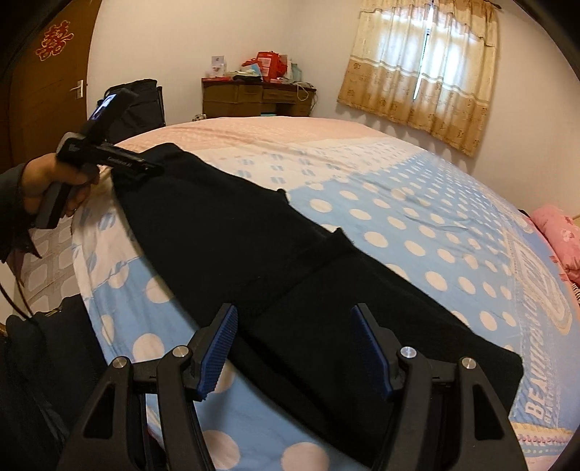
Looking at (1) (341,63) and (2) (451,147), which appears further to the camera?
(1) (341,63)

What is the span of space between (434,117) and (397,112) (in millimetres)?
386

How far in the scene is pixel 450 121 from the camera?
141.0 centimetres

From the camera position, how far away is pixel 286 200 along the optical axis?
260 mm

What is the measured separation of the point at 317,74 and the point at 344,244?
2.787 m

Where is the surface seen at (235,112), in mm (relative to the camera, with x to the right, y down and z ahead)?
(-496, -1199, 1644)

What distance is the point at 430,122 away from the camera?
1.534 m

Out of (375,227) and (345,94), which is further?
(345,94)

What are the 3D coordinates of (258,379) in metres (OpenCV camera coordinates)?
(-0.022, 0.087, 0.129)

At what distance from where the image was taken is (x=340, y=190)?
13.77 inches

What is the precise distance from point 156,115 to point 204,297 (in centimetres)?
200.5

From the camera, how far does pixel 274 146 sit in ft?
1.555

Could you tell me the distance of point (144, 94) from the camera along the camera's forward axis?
122.7cm

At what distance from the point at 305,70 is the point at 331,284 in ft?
9.685

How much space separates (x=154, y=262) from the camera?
0.183 meters

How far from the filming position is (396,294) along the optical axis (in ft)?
0.565

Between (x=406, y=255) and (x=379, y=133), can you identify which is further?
(x=379, y=133)

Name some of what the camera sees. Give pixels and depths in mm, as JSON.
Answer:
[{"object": "black pants", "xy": [276, 261], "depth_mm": 192}]
